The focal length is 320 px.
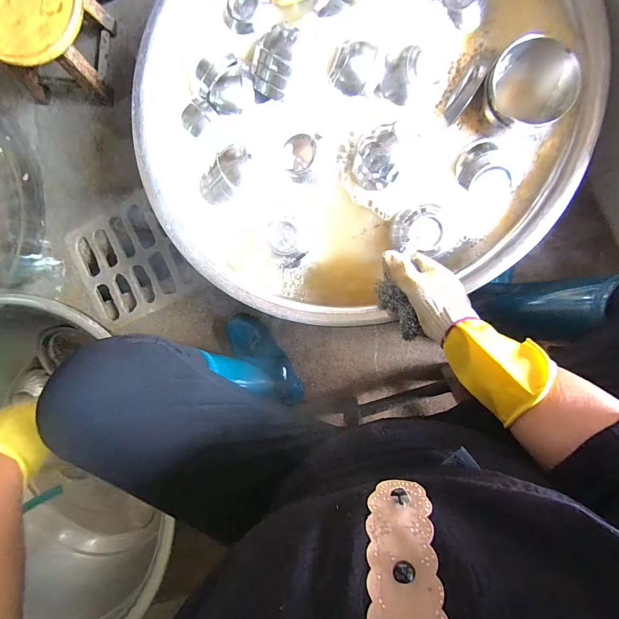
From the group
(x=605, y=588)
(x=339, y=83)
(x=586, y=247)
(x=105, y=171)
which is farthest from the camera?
(x=105, y=171)

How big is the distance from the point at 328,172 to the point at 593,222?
1.631ft

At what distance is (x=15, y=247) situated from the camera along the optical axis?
86.1 cm

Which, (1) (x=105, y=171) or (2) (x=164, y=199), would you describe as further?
(1) (x=105, y=171)

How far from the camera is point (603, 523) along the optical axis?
156 mm

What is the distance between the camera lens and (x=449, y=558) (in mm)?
171

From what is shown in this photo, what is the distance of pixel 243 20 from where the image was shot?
22.31 inches

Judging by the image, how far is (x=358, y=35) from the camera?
1.755 ft

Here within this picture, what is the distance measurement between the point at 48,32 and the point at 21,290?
0.609 metres

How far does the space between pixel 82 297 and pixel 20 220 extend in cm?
27.4

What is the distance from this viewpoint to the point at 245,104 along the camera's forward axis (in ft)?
1.869

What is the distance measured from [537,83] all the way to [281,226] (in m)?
0.450

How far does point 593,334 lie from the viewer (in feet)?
1.186

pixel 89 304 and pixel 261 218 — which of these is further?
pixel 89 304

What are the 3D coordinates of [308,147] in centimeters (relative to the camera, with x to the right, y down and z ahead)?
(-0.1, -27.5, 54.4)

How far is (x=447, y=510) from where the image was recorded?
19.0cm

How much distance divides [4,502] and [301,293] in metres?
0.451

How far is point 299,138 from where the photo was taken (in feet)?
1.790

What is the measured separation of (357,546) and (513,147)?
0.575 m

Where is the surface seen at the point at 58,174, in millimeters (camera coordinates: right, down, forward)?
(-648, -350, 827)

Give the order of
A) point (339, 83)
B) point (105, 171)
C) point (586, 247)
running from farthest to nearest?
point (105, 171) > point (586, 247) > point (339, 83)

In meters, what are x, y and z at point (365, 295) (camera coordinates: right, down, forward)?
(0.099, -0.025, 0.572)

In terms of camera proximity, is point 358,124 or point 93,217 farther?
point 93,217
